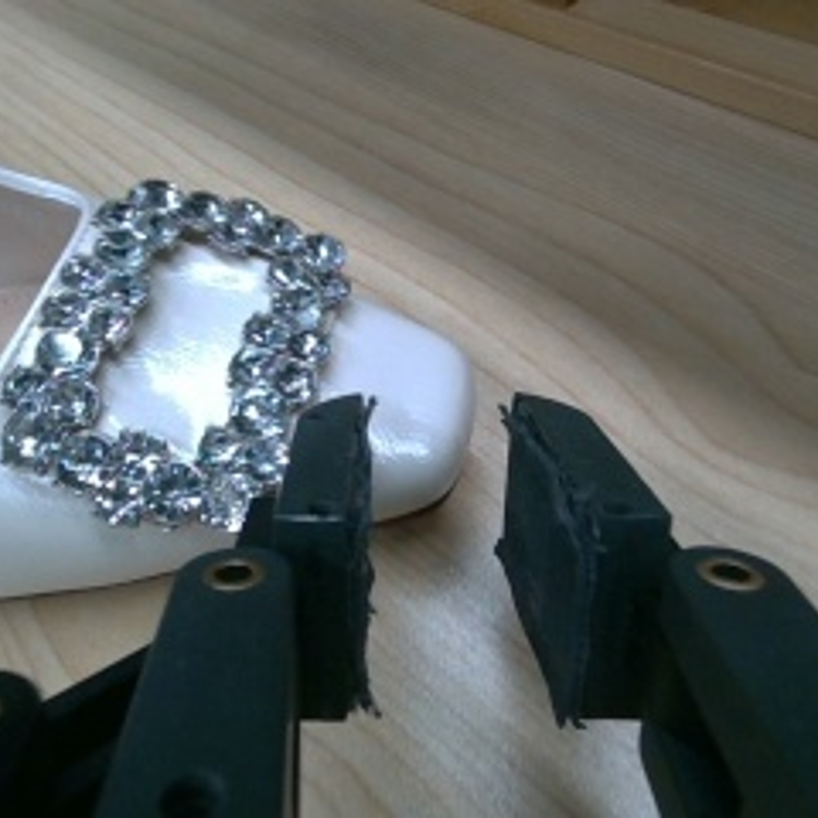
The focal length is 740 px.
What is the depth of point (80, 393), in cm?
11.1
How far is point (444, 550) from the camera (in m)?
0.13
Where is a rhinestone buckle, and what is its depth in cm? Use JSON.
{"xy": [127, 472], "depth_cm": 11.0}
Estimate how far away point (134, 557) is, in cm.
10.5
